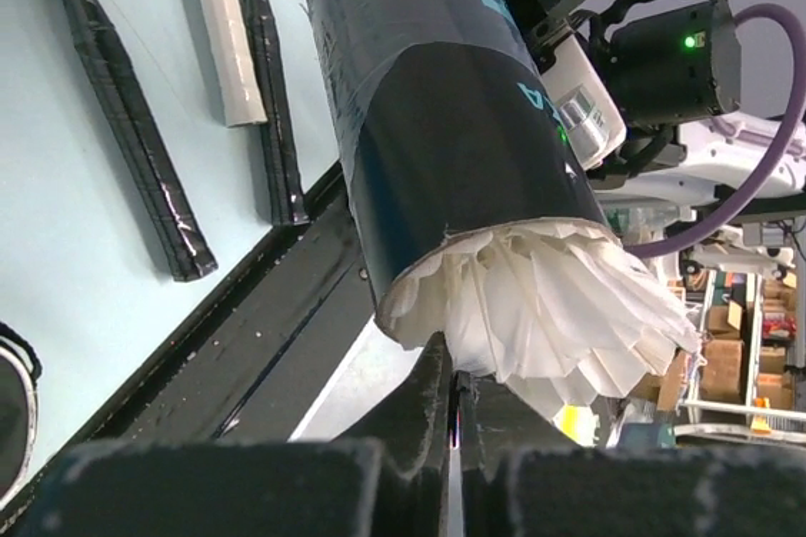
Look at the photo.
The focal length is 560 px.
If a cloth were dragged sideways across the view toward the right, which would be the final one it met, the white feather shuttlecock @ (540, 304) or the black tube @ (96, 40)?
a. the black tube
b. the white feather shuttlecock
b
Suppose you list the objects from nearest to farthest relative to the camera. Is the black tube listed earlier than the white feather shuttlecock?
a. no
b. yes
a
If the black tube were pushed to the left in the image, would it end up nearer the photo's centre?
a. yes
b. no
b
If the camera swivels sideways, in which direction, right or left, is the white feather shuttlecock lost before it is ever centred?
a. right
b. left
b
